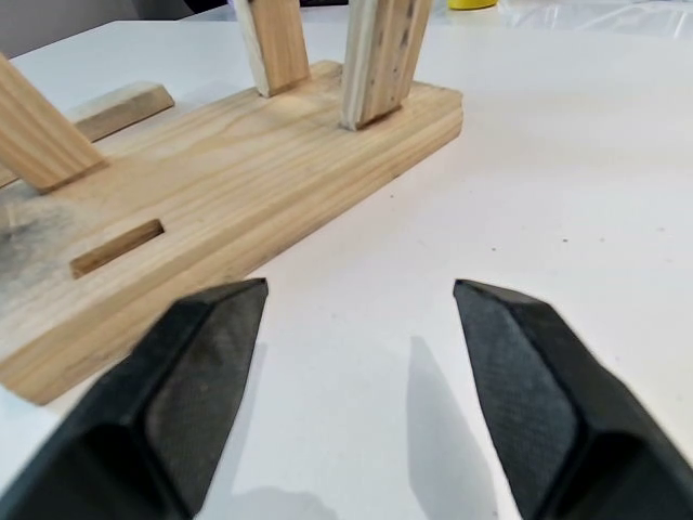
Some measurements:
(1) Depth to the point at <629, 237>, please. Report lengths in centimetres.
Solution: ~13.6 centimetres
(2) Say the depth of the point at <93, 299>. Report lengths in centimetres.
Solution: ~11.8 centimetres
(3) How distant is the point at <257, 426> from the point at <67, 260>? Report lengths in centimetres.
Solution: ~10.5 centimetres
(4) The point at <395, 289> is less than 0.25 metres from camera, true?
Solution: Yes
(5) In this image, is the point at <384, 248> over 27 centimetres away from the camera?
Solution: No
